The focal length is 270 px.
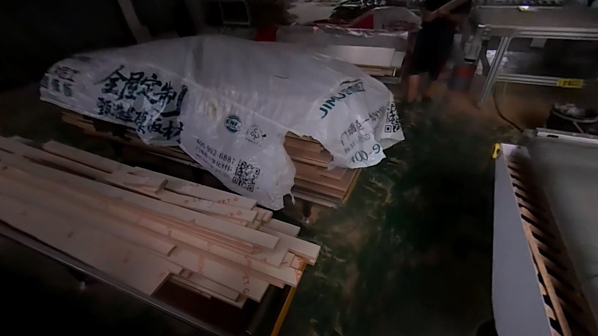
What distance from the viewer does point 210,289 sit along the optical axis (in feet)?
3.917

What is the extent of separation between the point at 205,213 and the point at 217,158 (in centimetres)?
56.4

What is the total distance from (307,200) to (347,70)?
88.4cm

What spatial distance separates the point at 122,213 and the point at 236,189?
1.923 ft

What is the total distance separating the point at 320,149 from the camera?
1539 millimetres

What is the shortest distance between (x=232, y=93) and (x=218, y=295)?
1.058m

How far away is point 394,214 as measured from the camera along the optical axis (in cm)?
198.7

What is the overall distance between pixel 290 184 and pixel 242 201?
1.225ft

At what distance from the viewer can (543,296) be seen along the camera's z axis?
749 millimetres

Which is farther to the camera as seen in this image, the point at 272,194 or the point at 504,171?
the point at 272,194

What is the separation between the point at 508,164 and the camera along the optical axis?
3.811ft

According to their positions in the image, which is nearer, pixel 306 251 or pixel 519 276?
pixel 519 276

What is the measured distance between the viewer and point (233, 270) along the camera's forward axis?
113.6 centimetres

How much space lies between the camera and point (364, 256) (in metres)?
1.718

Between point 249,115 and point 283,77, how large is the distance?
0.283m

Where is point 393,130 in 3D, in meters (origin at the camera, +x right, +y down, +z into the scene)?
(0.654, -0.262, 1.904)

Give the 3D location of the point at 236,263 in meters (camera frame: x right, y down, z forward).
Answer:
(-0.252, 0.383, 1.106)

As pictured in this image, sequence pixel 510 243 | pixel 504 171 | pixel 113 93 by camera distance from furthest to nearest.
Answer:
pixel 113 93
pixel 504 171
pixel 510 243

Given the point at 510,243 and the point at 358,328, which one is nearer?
the point at 510,243

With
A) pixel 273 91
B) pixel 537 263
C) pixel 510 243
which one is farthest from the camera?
pixel 273 91

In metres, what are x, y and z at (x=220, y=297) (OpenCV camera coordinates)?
(-0.344, 0.567, 1.202)

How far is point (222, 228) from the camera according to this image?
1.124m

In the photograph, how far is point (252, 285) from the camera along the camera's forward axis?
1.071 metres
